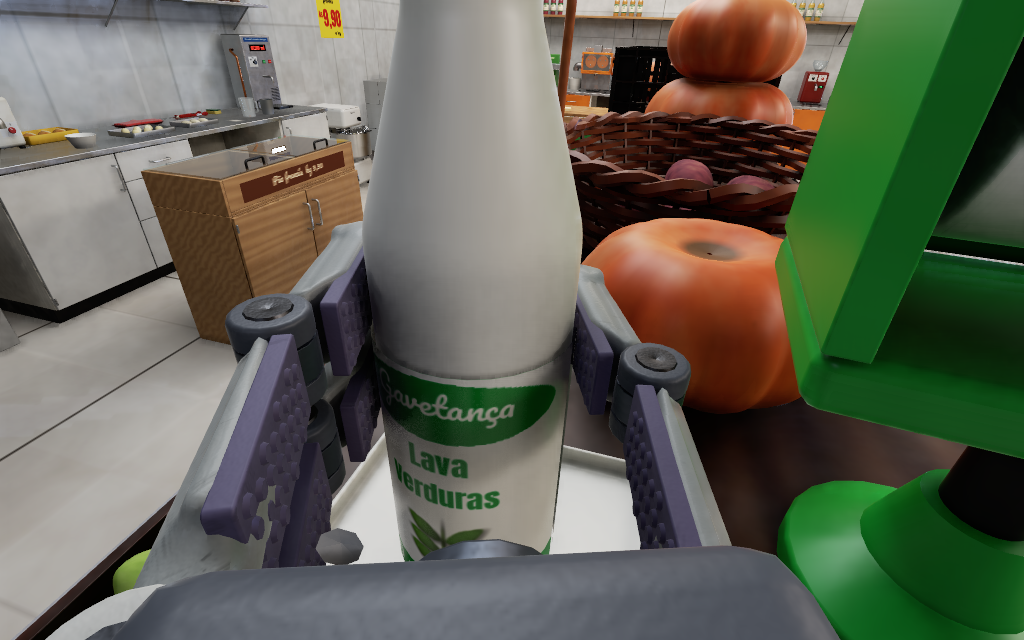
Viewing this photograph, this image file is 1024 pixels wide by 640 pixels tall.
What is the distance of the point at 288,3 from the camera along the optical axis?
4.58 m

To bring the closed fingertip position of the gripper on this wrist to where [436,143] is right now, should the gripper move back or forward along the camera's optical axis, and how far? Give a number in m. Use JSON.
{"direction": "back", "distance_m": 0.046}

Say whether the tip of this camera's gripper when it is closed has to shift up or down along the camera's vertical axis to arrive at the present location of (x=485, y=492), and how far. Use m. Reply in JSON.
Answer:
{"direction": "down", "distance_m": 0.044}

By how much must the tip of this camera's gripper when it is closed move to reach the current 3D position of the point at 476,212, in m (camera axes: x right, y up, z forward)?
(0.004, 0.020, -0.043)

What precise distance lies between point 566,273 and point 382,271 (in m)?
0.04

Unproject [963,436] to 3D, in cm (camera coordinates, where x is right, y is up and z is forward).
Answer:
(11.7, -3.0, 12.3)

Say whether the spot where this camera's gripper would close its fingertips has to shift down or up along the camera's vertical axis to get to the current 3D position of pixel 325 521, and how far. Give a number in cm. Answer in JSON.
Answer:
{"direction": "down", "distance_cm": 4.0}

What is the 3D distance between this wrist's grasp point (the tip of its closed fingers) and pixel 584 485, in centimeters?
16.4

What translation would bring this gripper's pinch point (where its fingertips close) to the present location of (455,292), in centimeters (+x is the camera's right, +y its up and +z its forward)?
(-0.1, 0.6, -3.8)

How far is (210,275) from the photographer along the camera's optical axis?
2.35 metres

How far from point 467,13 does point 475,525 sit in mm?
117

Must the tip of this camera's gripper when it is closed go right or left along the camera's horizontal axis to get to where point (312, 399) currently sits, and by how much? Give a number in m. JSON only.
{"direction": "left", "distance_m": 0.029}

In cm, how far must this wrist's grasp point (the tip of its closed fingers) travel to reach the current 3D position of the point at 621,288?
17.2

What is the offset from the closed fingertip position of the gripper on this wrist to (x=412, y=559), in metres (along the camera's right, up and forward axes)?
(-0.021, -0.074, 0.016)

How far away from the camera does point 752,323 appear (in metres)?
0.26

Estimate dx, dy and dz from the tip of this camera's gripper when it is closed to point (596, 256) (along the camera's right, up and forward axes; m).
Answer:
(0.068, 0.043, 0.191)

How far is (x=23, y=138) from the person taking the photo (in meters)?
2.62

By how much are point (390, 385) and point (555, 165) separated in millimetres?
63

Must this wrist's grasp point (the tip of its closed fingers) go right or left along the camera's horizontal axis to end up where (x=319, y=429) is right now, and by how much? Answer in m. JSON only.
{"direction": "left", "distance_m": 0.030}

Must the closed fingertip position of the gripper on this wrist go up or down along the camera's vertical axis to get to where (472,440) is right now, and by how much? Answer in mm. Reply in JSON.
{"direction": "down", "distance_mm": 28}
